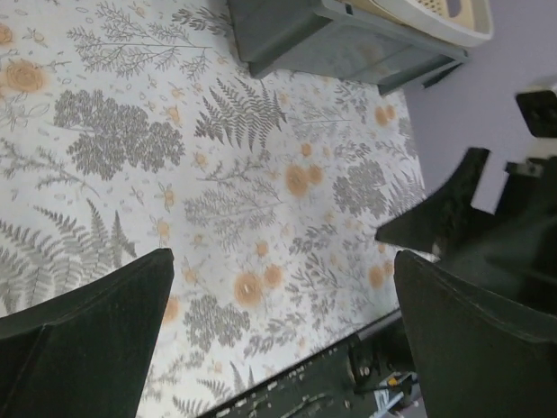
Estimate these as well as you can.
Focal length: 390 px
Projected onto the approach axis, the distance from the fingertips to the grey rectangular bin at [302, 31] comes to 35.1cm.
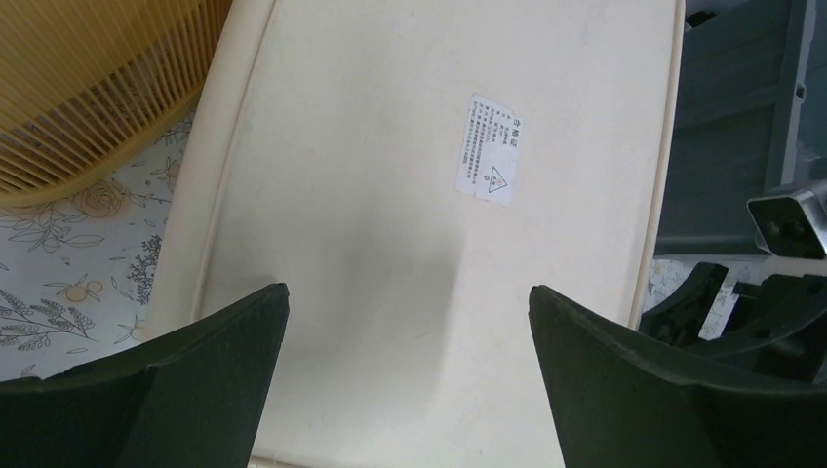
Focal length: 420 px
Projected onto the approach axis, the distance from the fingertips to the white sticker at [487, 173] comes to 6.9cm.
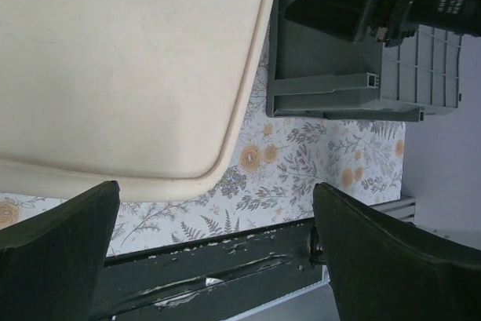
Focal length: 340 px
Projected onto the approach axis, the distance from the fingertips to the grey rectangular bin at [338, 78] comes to 25.0cm.
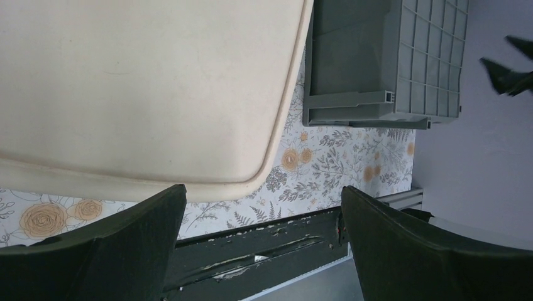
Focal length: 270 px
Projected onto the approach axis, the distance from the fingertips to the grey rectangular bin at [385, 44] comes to 29.8cm.
